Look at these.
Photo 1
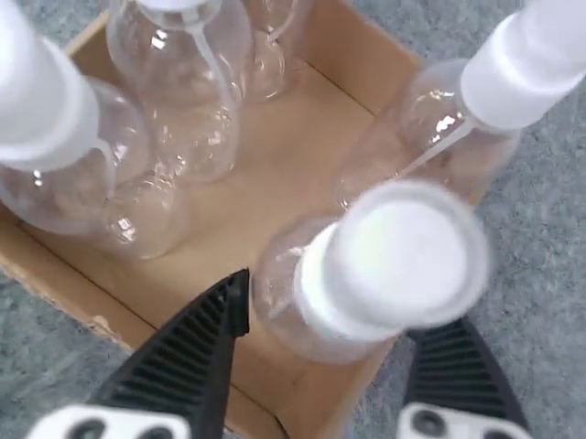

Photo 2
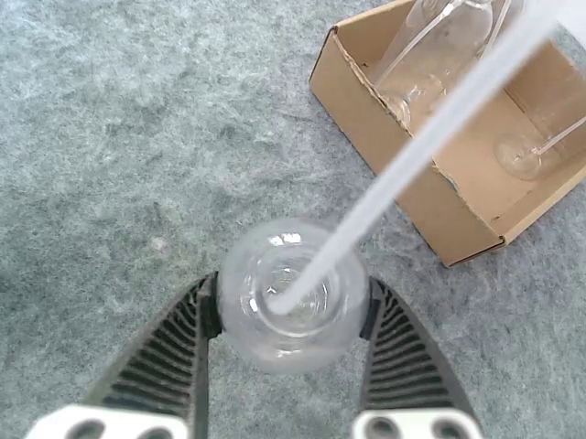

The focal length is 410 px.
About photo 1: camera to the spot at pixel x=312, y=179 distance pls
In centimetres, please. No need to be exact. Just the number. 24
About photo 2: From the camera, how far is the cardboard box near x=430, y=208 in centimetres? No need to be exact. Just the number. 24
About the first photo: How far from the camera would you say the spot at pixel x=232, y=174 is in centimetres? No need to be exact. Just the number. 24
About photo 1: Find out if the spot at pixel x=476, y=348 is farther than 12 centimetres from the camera no
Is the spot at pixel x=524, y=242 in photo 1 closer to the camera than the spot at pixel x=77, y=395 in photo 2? no
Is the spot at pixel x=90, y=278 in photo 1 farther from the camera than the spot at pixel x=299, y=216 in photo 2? no
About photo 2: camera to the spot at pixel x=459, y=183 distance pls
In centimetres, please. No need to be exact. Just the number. 31
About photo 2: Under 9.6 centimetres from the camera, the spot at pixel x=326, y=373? no
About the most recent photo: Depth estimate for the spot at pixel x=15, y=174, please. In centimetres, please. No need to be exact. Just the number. 21
